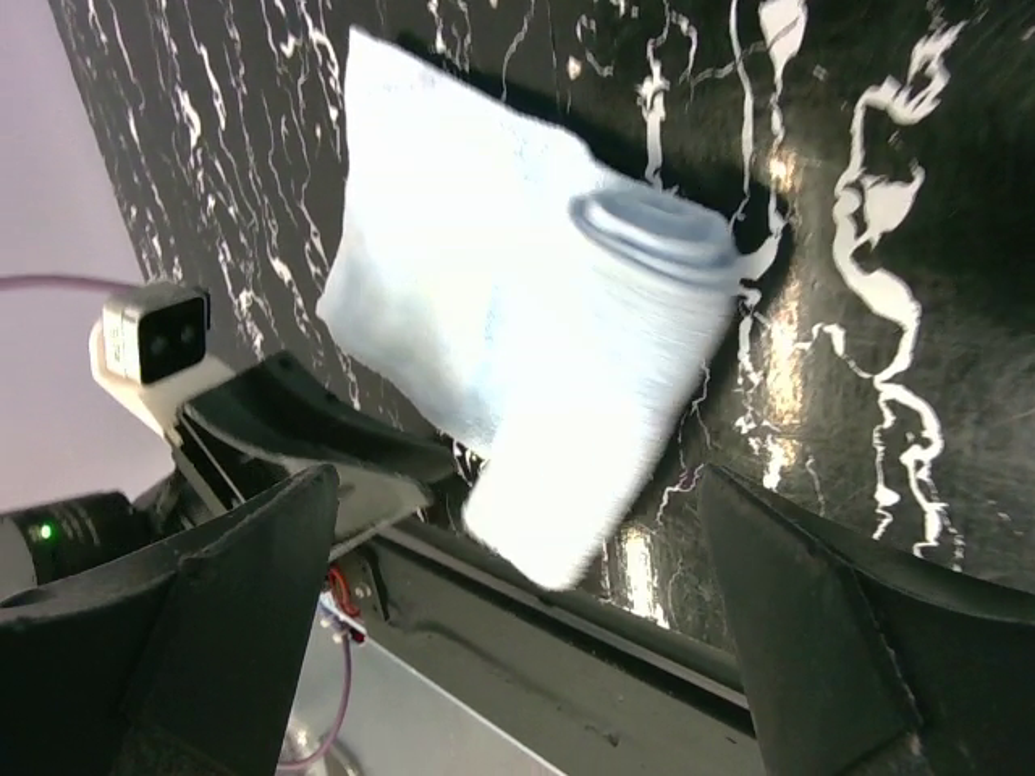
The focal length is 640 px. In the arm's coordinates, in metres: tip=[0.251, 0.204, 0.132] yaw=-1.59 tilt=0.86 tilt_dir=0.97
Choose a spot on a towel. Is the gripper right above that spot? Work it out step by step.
Towel: at (540, 298)
Going straight down, the gripper lands at: (756, 342)
Offset right in the picture ≈ -0.080 m
Offset up in the picture ≈ 0.005 m
Picture right, in the arm's axes = (cos(yaw), sin(yaw)) = (cos(-1.59), sin(-1.59)) = (-0.019, -1.000)
Picture up, in the arm's axes = (-sin(yaw), cos(yaw)) = (1.000, -0.019)
Move = offset right × picture right + offset up × picture up = -0.080 × (-0.019, -1.000) + 0.005 × (1.000, -0.019) = (0.007, 0.080) m
Goal = tip + move = (0.251, 0.204) + (0.007, 0.080) = (0.258, 0.284) m
Distance to move = √(0.007² + 0.080²) = 0.080 m
Lined up (within 0.02 m)? 0.080 ≥ 0.02, so no
